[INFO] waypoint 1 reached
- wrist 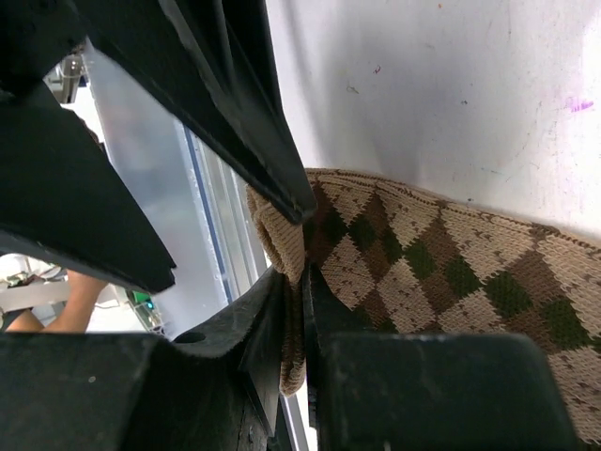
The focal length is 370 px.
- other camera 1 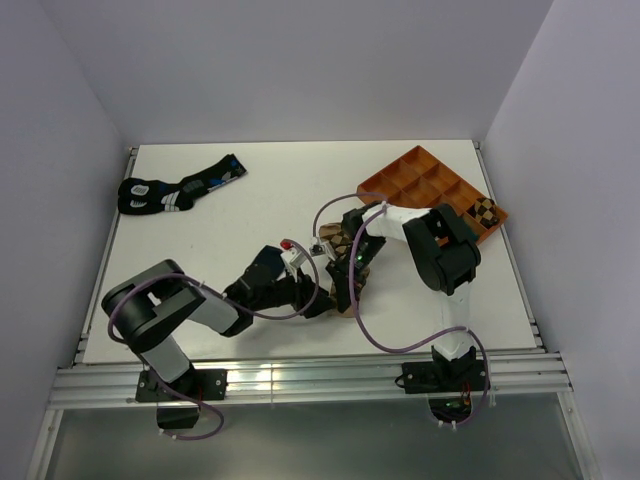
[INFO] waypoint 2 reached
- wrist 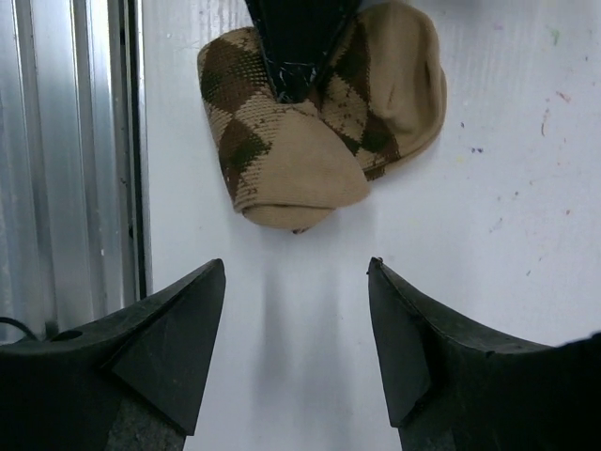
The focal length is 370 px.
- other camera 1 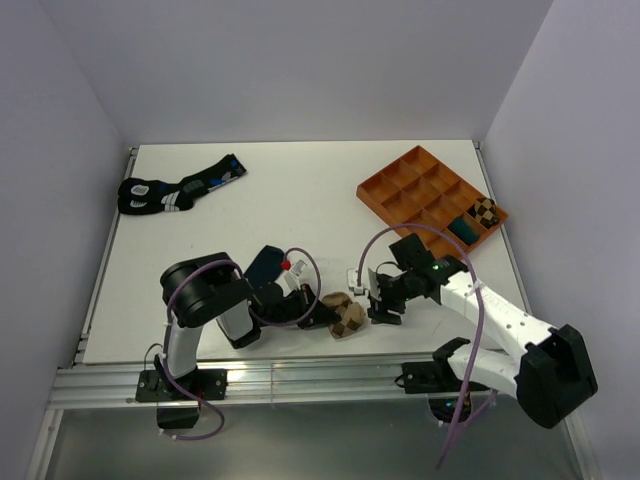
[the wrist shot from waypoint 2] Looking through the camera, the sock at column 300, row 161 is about 0.151 meters away.
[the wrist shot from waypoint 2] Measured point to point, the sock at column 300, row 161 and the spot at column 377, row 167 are 0.055 meters apart.
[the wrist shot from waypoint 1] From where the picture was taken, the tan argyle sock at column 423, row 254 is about 0.127 meters away.
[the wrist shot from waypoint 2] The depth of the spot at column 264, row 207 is 0.154 meters.
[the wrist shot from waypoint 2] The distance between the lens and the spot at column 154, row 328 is 0.085 meters.
